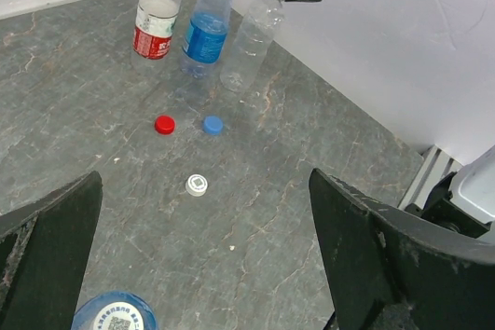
| the red cap near (163, 124) side-to-side offset | left by 7 centimetres |
| fingertip plane to the red cap near (163, 124) | 30 centimetres |
| L/R of the white cap near (117, 326) w.r.t. gripper | left |
